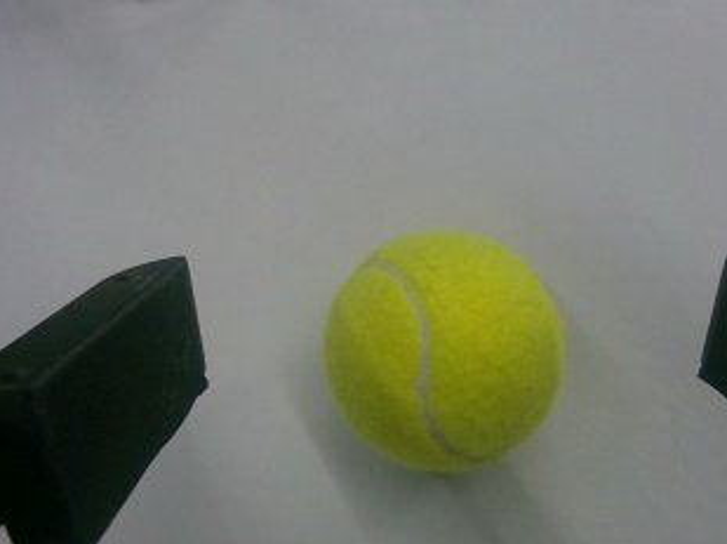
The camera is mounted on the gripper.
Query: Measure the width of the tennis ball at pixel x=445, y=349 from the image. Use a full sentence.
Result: The real-world width of the tennis ball at pixel x=445, y=349 is close to 6.1 cm.
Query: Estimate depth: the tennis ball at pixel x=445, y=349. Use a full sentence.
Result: Seen from the camera, the tennis ball at pixel x=445, y=349 lies at a depth of 11.5 cm.
